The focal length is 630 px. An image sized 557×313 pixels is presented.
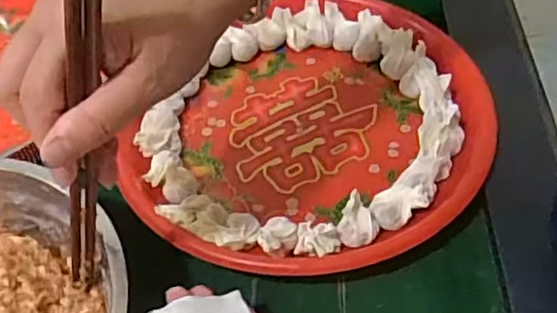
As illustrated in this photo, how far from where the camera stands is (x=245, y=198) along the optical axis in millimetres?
469

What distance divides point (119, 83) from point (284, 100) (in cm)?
25.9

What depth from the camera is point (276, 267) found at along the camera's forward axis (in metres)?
0.398

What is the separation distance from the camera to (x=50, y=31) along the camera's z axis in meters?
0.284

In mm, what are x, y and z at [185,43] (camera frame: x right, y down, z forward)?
(-44, -54, 302)

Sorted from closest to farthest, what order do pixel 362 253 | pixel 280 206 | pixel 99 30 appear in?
pixel 99 30 < pixel 362 253 < pixel 280 206

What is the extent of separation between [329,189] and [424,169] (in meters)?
0.072

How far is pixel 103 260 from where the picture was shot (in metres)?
0.381

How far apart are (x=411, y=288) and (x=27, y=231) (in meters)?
0.263

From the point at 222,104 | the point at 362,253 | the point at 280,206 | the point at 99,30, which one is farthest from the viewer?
the point at 222,104

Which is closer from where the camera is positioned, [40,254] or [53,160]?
[53,160]

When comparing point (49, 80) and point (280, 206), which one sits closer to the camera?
point (49, 80)

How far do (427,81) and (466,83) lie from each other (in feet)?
0.101

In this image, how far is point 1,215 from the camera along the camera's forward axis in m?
0.430

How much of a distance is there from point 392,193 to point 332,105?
0.117 metres

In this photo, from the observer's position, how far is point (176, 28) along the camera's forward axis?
29.6 centimetres

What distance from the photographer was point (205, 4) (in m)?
0.306

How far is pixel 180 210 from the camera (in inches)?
17.21

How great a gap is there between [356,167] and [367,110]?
0.201 ft

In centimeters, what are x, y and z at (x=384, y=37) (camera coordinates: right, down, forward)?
(9.1, -10.2, 54.5)

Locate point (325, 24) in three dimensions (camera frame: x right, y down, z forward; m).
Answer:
(0.041, -0.116, 0.561)

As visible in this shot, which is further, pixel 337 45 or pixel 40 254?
pixel 337 45

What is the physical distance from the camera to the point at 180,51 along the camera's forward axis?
0.301 meters
